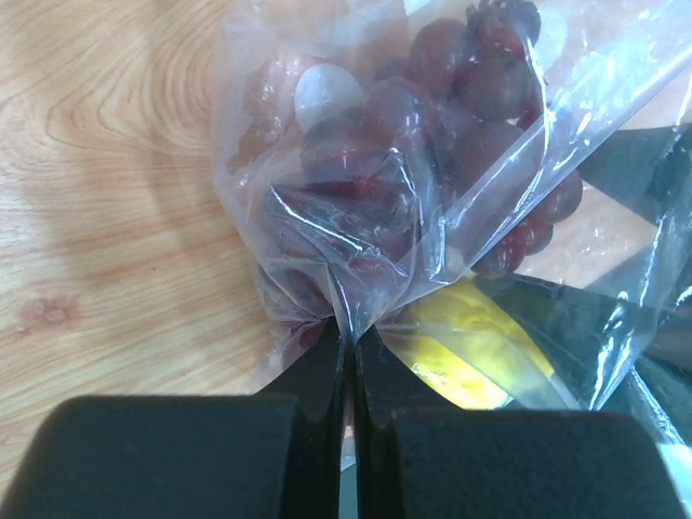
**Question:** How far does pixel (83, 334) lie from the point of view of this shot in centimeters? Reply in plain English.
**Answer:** In this image, the depth of pixel (83, 334) is roughly 13 cm.

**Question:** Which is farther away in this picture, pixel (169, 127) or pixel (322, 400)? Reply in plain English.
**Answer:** Between pixel (169, 127) and pixel (322, 400), the greater distance from the camera belongs to pixel (169, 127).

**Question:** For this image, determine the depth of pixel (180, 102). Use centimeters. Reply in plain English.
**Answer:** The estimated depth of pixel (180, 102) from the camera is 13 cm.

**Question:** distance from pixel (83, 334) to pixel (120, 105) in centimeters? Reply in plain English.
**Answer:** The 3D distance between pixel (83, 334) and pixel (120, 105) comes to 7 cm.

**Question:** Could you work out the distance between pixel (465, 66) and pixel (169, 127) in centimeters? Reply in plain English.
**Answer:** The direct distance between pixel (465, 66) and pixel (169, 127) works out to 9 cm.

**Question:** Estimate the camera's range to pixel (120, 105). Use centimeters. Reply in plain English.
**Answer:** Relative to the camera, pixel (120, 105) sits at a depth of 12 cm.

